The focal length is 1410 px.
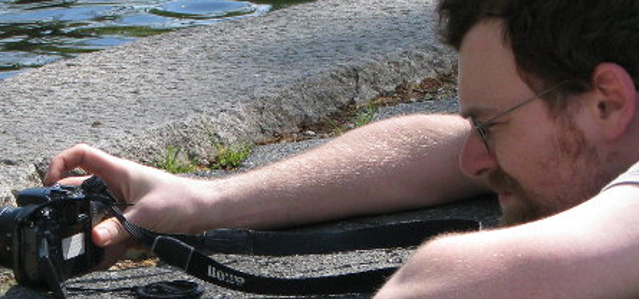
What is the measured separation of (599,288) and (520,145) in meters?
0.51

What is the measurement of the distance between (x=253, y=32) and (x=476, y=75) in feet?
9.42

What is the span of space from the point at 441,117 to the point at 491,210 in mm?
282

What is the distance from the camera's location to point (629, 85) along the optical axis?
8.34ft

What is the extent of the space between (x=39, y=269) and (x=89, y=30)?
3909 millimetres

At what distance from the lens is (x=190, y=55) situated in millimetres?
5102

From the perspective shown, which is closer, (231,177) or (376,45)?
(231,177)

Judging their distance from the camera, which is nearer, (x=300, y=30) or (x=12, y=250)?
(x=12, y=250)

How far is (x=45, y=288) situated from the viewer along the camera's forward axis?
2.99 m

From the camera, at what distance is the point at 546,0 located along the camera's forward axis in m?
2.55

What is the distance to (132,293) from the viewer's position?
9.76 feet

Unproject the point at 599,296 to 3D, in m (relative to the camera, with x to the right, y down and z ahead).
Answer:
(0.44, 0.23, 2.25)

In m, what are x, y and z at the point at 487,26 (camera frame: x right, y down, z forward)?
(0.31, -0.23, 2.66)

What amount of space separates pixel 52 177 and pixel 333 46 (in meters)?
2.04

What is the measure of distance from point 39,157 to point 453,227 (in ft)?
3.92

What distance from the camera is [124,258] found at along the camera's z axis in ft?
10.5

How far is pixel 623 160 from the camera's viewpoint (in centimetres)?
263

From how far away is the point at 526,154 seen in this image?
270 cm

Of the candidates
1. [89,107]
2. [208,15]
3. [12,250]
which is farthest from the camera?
[208,15]

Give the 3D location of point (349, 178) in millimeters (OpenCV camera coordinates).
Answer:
(72, 71, 3391)

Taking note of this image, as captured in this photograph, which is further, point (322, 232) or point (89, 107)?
point (89, 107)

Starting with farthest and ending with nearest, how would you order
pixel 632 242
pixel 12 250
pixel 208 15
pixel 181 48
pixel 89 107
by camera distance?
pixel 208 15, pixel 181 48, pixel 89 107, pixel 12 250, pixel 632 242

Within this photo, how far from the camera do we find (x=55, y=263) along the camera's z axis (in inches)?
116
